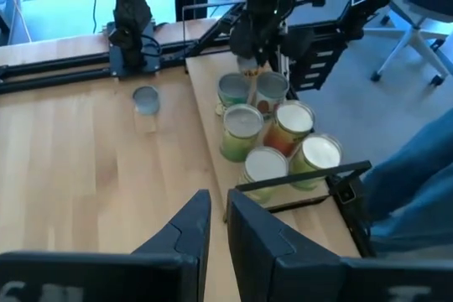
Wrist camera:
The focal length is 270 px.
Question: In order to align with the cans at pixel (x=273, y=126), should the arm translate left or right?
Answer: right

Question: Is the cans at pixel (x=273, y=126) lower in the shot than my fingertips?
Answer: no

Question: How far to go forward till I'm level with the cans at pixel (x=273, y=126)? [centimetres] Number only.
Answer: 38.2

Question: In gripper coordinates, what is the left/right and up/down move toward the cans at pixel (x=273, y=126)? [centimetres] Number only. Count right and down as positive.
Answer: [13.6, 6.6]

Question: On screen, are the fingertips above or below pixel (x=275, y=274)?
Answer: above

